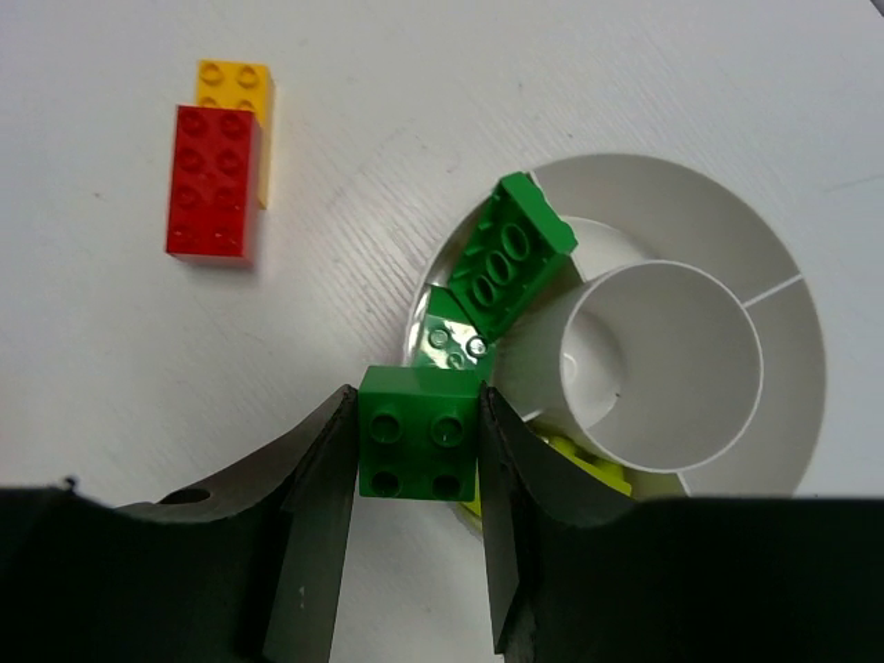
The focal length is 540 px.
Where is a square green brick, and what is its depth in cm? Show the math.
Location: (419, 413)
Endpoints: (415, 498), (420, 368)
Apparent span = sqrt((420 - 415)^2 + (498 - 368)^2) = 130 px
Physical span: about 3.5 cm
Distance = focal length * physical span / apparent span = 540 * 3.5 / 130 = 14.5 cm
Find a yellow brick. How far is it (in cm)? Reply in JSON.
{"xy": [241, 86], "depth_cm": 24.6}
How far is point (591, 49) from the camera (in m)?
0.289
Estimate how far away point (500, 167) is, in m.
0.278
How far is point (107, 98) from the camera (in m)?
0.259
